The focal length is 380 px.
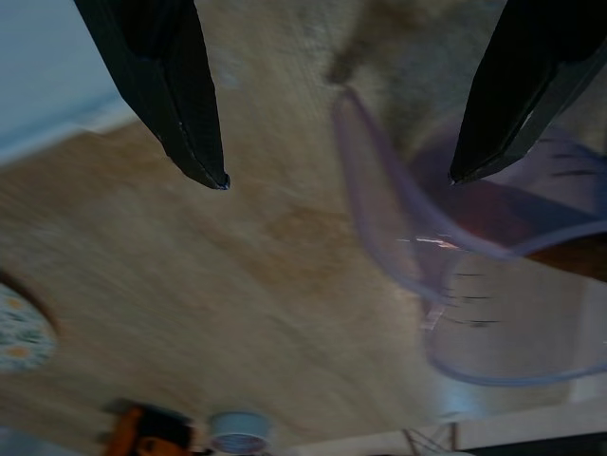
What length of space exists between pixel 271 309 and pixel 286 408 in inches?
8.10

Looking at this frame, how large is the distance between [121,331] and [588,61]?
1.222 ft

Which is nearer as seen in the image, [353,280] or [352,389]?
[353,280]

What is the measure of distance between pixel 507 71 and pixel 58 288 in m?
0.34

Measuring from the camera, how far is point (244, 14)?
0.553 feet

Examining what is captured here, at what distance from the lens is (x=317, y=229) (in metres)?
0.25

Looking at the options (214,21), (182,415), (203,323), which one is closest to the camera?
(214,21)

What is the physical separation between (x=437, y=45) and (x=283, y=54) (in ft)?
0.24

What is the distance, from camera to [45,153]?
20.8 cm

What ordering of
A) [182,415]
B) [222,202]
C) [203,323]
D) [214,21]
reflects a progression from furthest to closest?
[182,415]
[203,323]
[222,202]
[214,21]

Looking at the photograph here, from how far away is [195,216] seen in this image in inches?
9.64

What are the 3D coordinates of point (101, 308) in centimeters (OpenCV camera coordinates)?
(-17.3, 6.3, 31.8)

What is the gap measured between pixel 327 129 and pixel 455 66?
2.78 inches

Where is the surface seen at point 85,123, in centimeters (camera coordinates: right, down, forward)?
(-11.4, -5.8, 19.4)

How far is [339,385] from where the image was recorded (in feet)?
1.35

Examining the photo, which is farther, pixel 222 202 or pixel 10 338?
pixel 10 338

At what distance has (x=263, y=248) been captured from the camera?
26.6 centimetres

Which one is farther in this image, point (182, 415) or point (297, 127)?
point (182, 415)

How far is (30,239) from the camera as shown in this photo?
0.26 metres

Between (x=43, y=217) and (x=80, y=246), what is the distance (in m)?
0.03

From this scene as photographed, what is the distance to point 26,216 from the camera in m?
0.24

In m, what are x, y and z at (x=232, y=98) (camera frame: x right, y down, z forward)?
(-0.037, -0.071, 0.195)

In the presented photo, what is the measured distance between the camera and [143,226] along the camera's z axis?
0.826ft
